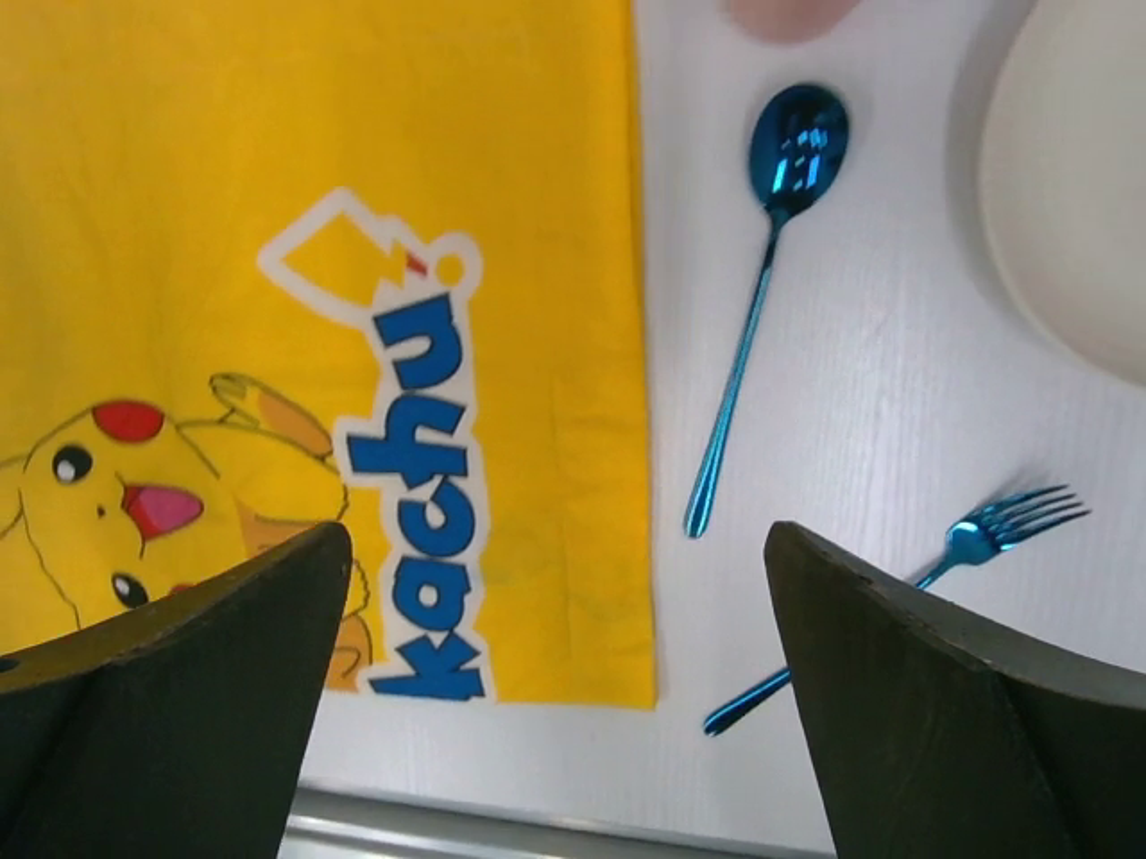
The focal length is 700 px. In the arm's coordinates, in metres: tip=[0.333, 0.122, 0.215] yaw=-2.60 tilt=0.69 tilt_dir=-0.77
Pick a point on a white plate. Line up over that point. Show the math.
White plate: at (1064, 135)
Going straight down, the gripper lands at: (643, 395)
Offset right in the picture: about 0.166 m
Offset up in the picture: about 0.114 m
Picture right, in the arm's axes = (cos(yaw), sin(yaw)) = (cos(-2.60), sin(-2.60)) = (-0.857, -0.516)
Picture up, in the arm's axes = (-sin(yaw), cos(yaw)) = (0.516, -0.857)
Move = offset right * picture right + offset up * picture up = 0.166 * (-0.857, -0.516) + 0.114 * (0.516, -0.857) = (-0.083, -0.183) m
Target = tip + move = (0.333, 0.122) + (-0.083, -0.183) = (0.250, -0.061) m
Distance to move = sqrt((-0.083)^2 + (-0.183)^2) = 0.201 m
Lined up before moving (within 0.02 m)? 0.201 >= 0.02, so no
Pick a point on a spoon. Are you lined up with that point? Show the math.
Spoon: at (797, 147)
Going straight down, the gripper lands at: (643, 395)
Offset right in the picture: about 0.061 m
Offset up in the picture: about 0.107 m
Picture right, in the arm's axes = (cos(yaw), sin(yaw)) = (cos(-2.60), sin(-2.60)) = (-0.857, -0.516)
Picture up, in the arm's axes = (-sin(yaw), cos(yaw)) = (0.516, -0.857)
Move = offset right * picture right + offset up * picture up = 0.061 * (-0.857, -0.516) + 0.107 * (0.516, -0.857) = (0.003, -0.123) m
Target = tip + move = (0.333, 0.122) + (0.003, -0.123) = (0.336, -0.001) m
Distance to move = sqrt(0.003^2 + (-0.123)^2) = 0.123 m
Lined up (within 0.02 m)? 0.123 >= 0.02, so no
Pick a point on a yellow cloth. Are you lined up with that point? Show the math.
Yellow cloth: at (308, 231)
Going straight down, the gripper lands at: (643, 395)
Offset right in the picture: about -0.170 m
Offset up in the picture: about 0.077 m
Picture right, in the arm's axes = (cos(yaw), sin(yaw)) = (cos(-2.60), sin(-2.60)) = (-0.857, -0.516)
Picture up, in the arm's axes = (-sin(yaw), cos(yaw)) = (0.516, -0.857)
Move = offset right * picture right + offset up * picture up = -0.170 * (-0.857, -0.516) + 0.077 * (0.516, -0.857) = (0.185, 0.022) m
Target = tip + move = (0.333, 0.122) + (0.185, 0.022) = (0.518, 0.144) m
Distance to move = sqrt(0.185^2 + 0.022^2) = 0.186 m
Lined up (within 0.02 m)? 0.186 >= 0.02, so no
